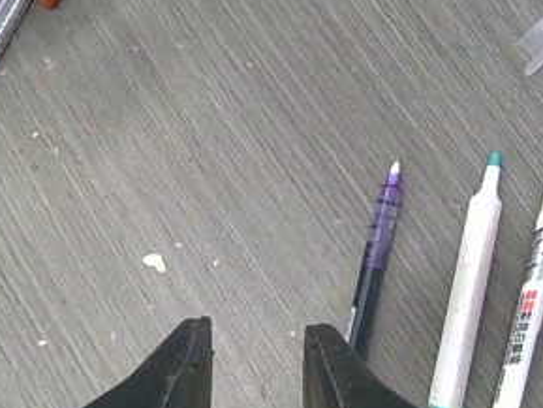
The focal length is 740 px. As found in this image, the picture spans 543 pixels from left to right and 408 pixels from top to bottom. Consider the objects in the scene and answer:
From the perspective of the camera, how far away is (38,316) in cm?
32.8

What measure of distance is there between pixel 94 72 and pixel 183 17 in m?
0.047

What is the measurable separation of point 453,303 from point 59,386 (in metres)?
0.174

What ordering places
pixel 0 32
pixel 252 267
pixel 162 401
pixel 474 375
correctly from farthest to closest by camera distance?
pixel 0 32 > pixel 252 267 > pixel 474 375 > pixel 162 401

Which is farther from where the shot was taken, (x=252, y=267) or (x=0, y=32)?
(x=0, y=32)

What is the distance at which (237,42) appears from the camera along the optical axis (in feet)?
1.090

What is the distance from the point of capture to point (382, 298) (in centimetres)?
30.7

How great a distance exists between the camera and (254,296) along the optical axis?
0.315m

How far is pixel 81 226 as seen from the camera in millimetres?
331

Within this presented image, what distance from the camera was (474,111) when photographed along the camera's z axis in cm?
31.2

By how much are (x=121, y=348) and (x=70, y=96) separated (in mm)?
117

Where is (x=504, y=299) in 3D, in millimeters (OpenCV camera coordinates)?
(95, 39, 299)

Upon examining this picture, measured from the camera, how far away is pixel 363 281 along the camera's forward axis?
0.301 m

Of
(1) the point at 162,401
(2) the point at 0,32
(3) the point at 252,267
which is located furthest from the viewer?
(2) the point at 0,32

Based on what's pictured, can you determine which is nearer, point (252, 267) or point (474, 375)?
point (474, 375)

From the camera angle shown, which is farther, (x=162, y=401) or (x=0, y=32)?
(x=0, y=32)

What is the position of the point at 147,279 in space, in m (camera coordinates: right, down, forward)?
(-0.054, 0.033, 0.323)

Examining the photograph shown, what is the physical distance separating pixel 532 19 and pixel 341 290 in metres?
0.139

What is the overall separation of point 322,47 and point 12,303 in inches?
7.06

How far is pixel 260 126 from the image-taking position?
0.325m

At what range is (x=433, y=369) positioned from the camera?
0.981ft

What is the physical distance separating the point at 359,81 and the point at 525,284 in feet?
0.358

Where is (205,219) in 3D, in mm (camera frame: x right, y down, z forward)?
(-29, 7, 323)
